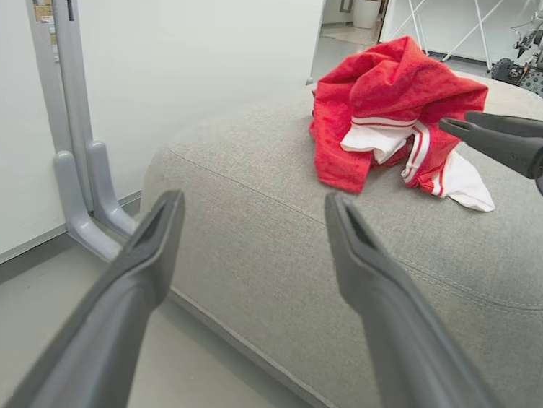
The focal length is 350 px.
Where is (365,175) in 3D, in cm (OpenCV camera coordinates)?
(10.3, -3.2, 39.8)

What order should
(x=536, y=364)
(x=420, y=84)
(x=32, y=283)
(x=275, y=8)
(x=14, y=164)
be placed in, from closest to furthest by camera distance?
(x=536, y=364) < (x=420, y=84) < (x=14, y=164) < (x=32, y=283) < (x=275, y=8)

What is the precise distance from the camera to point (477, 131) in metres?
0.320

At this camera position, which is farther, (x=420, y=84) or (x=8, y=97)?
(x=8, y=97)

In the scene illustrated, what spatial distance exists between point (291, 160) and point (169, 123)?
19.47 inches

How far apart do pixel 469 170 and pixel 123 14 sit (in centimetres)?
63.7

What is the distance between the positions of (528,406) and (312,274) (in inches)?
9.04

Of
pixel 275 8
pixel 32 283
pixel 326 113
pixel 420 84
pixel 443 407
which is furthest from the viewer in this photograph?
pixel 275 8

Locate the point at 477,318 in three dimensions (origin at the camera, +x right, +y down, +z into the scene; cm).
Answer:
(18.4, 10.2, 33.5)

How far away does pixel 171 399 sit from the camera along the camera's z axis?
0.532 metres

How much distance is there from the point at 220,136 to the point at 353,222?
43.5 cm

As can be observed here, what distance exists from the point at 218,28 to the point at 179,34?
0.137 m

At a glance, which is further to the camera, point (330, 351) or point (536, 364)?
point (330, 351)

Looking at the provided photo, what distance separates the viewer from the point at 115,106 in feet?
2.283

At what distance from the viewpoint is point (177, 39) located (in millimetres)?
764

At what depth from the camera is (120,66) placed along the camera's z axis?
2.190ft

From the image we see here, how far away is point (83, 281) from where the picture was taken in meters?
0.683

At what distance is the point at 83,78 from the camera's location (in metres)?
0.613

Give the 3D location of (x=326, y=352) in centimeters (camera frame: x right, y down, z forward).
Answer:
(6.1, 16.6, 41.2)

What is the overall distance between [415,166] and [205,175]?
25.4 cm

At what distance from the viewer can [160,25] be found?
0.709 m

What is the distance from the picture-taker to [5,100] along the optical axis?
51.7cm

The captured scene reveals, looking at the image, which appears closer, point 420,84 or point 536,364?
point 536,364
